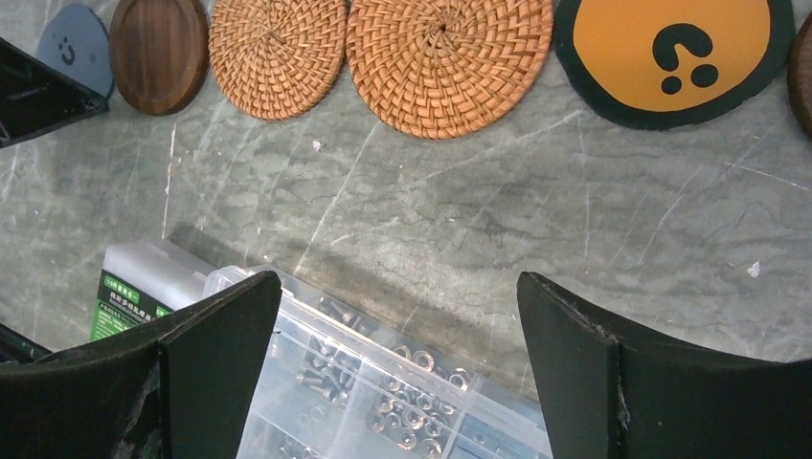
Which side of the fingers is the ringed dark wooden coaster at <159, 29> on, and how far over, in mm? A rough figure will do.
Answer:
left 165mm
Forward distance along the gripper's pointing direction, fingertips to the ringed dark wooden coaster at <159, 29>, in mm? A rough figure will do.
Answer:
196mm
